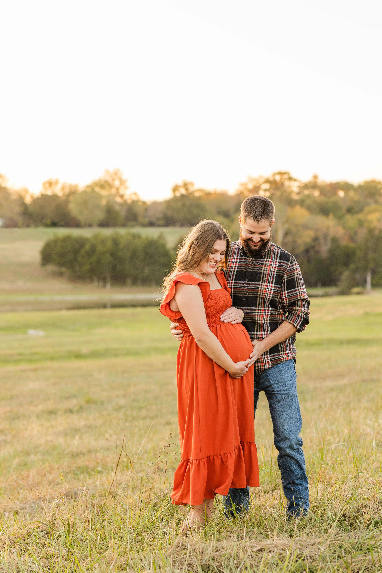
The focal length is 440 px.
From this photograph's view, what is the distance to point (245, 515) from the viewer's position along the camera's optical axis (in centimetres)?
257

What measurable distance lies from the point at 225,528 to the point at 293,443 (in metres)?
0.68

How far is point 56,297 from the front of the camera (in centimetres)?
4753

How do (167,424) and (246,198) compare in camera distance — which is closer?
(246,198)

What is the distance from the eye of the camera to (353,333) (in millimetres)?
18344

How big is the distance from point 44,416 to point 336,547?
660 centimetres

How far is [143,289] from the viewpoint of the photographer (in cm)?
5681

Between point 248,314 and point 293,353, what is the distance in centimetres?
40

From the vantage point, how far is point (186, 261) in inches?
110

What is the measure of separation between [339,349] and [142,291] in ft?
141

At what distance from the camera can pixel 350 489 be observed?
262 centimetres

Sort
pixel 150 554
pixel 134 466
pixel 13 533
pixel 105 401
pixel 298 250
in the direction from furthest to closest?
pixel 298 250, pixel 105 401, pixel 134 466, pixel 13 533, pixel 150 554

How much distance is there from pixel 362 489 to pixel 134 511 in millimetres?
1432

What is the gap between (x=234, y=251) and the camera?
3170 millimetres

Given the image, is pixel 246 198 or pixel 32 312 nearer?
pixel 246 198

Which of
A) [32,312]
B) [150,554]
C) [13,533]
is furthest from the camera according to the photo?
[32,312]

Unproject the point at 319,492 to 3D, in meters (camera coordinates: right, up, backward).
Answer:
(0.86, -1.38, -2.93)

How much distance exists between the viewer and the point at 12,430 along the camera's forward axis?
22.3 feet

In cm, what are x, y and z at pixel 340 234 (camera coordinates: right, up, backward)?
(2091, 719, -6103)

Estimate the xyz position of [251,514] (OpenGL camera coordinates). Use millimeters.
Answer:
(355, -1329, -2549)

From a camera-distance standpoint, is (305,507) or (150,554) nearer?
(150,554)

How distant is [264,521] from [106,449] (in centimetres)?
358

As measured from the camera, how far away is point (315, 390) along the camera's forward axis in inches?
335
